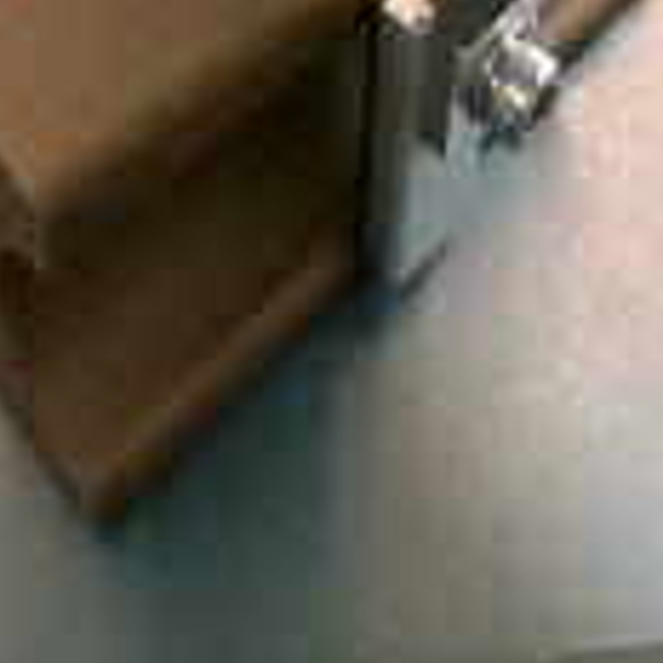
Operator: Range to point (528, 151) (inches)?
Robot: 6.6 in
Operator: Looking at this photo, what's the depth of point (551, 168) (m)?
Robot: 0.165 m
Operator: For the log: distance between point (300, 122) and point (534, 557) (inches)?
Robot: 2.4 in
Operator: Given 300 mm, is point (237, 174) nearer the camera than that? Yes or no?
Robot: Yes
